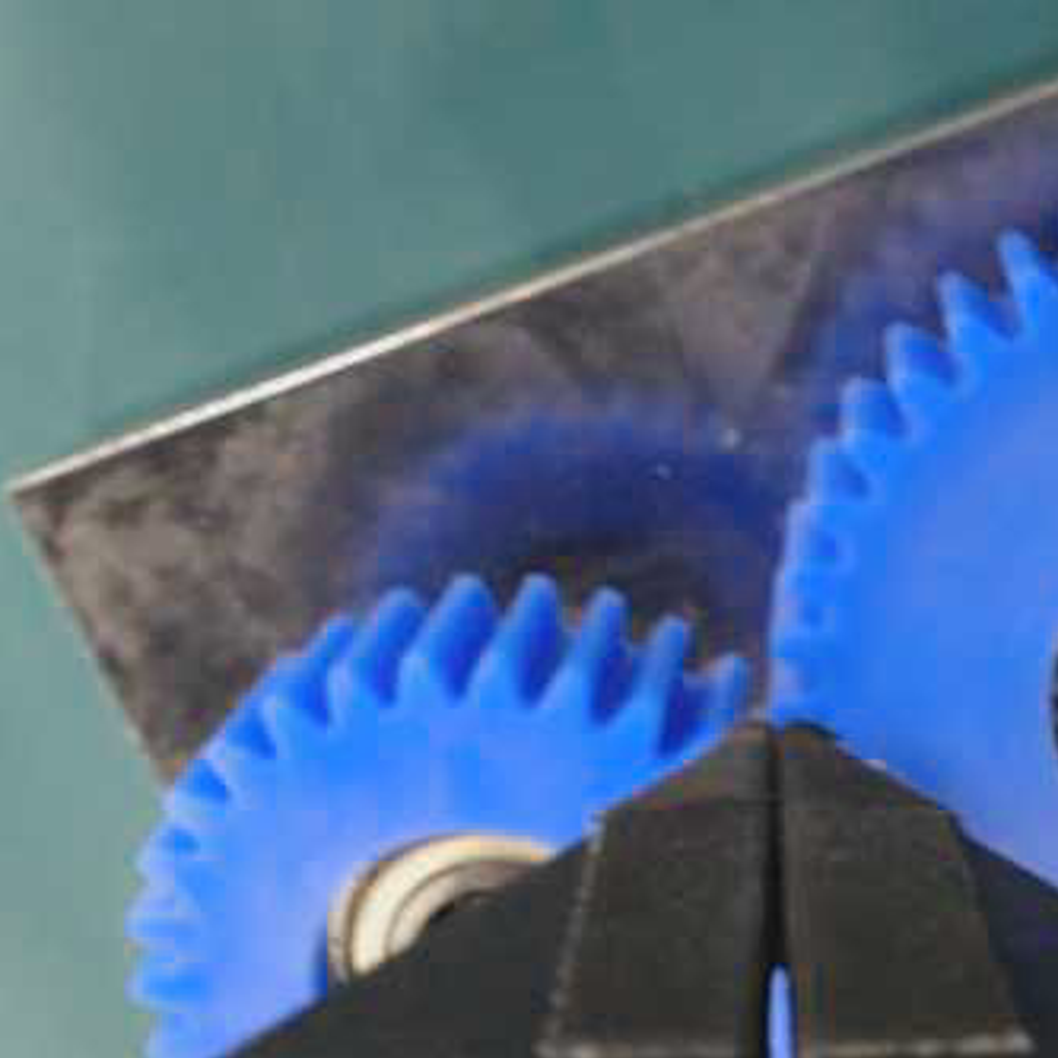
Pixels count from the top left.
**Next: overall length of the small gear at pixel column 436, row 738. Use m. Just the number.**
0.053

